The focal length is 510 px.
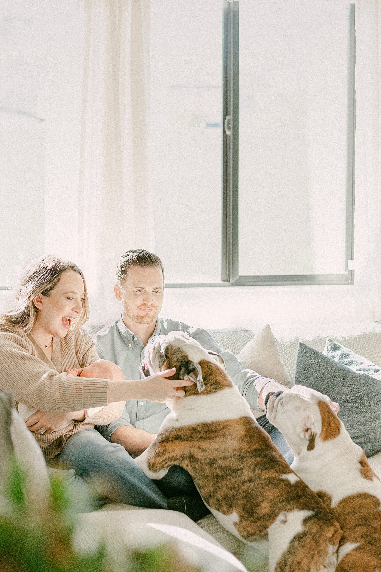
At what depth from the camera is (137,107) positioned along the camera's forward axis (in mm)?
3161

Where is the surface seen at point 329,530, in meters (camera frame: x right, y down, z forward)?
(0.40, 0.70, 1.45)

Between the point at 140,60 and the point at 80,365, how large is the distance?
1.99 metres

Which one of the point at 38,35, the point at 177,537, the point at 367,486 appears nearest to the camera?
the point at 177,537

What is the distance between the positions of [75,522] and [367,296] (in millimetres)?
3277

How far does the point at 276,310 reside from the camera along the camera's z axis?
3.52 metres

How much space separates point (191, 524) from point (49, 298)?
101 centimetres

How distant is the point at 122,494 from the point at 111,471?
85 mm

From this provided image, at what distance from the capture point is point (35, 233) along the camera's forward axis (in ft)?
11.2

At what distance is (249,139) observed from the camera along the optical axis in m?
3.61

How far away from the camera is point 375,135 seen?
3391mm

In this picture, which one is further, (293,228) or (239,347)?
(293,228)

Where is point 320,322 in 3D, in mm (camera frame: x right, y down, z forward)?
(918, 260, 3557)

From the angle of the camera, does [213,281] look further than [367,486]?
Yes

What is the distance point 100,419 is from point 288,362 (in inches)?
43.1

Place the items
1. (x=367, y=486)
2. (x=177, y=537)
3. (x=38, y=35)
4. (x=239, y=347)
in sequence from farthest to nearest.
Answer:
1. (x=38, y=35)
2. (x=239, y=347)
3. (x=367, y=486)
4. (x=177, y=537)

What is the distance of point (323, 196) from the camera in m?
3.66

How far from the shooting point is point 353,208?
145 inches

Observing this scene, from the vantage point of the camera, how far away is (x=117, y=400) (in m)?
1.80

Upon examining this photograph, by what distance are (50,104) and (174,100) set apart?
2.77ft

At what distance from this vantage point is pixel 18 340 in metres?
1.92

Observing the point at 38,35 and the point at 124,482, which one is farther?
the point at 38,35

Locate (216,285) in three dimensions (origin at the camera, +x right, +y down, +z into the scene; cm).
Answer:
(18, -1, 356)
